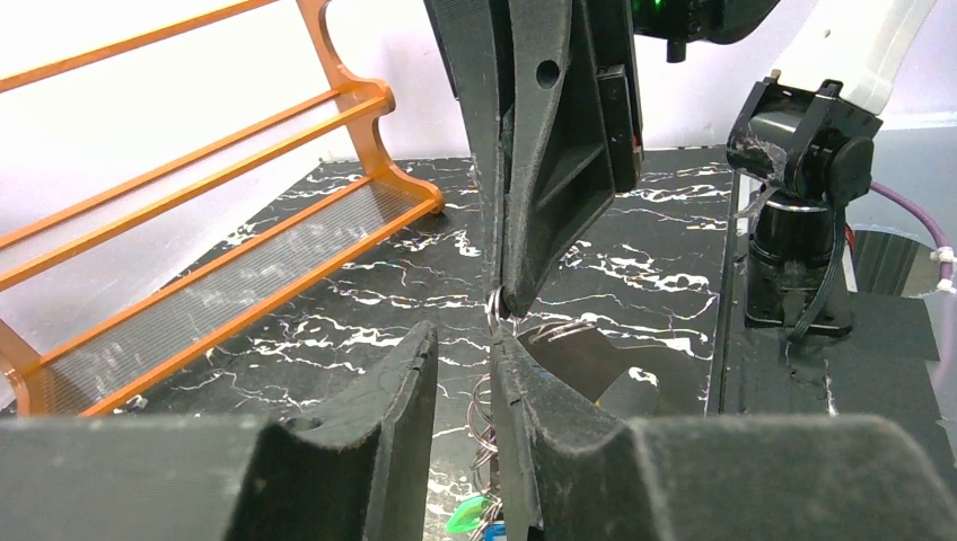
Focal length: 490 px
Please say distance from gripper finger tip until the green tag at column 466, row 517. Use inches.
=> 8.4 inches
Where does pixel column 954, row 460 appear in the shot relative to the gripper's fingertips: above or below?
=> below
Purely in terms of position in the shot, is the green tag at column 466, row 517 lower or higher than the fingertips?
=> lower
